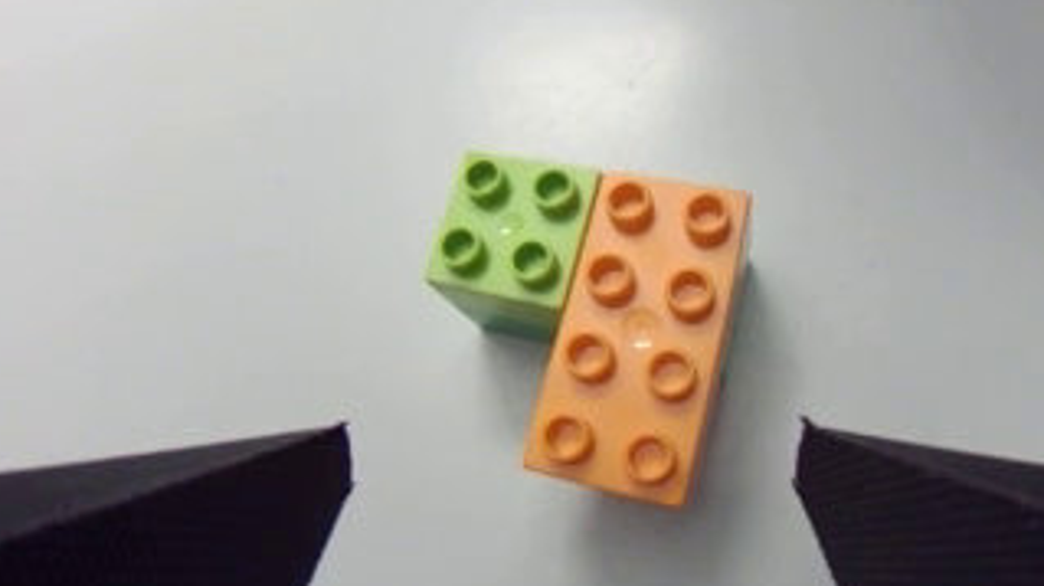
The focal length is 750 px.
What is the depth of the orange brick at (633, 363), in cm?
14.5
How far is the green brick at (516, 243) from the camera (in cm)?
15.7
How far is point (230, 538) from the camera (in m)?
0.075
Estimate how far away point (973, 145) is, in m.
0.177
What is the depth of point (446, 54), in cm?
22.4
